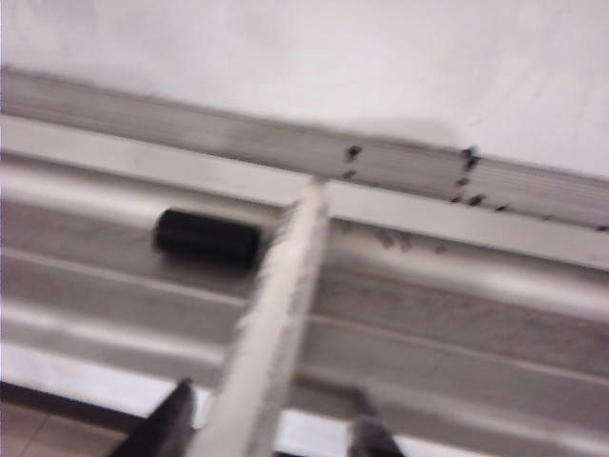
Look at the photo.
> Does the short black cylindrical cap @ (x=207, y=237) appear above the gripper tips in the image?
Yes.
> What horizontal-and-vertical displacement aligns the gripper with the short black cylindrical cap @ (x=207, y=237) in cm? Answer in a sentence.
The end effector points straight at the short black cylindrical cap @ (x=207, y=237) after shifting 2.5 centimeters to the left and 0.6 centimeters up.
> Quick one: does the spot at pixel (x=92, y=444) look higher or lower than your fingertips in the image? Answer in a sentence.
In the image, the spot at pixel (x=92, y=444) appears lower than the fingertips.
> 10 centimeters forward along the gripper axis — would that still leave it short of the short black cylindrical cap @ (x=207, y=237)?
no
